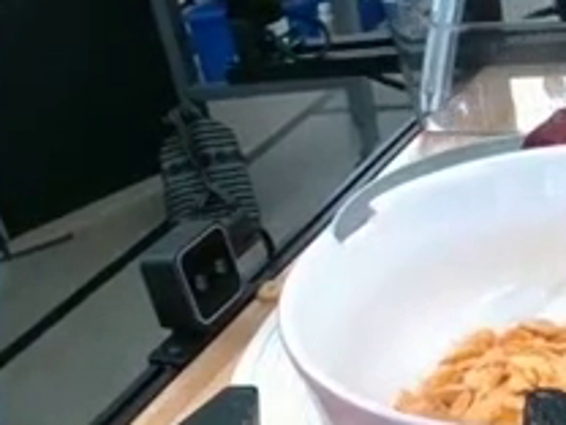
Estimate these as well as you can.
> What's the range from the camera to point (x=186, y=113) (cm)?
about 318 cm
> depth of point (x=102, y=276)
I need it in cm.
about 289 cm
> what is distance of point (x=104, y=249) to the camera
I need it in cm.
about 311 cm
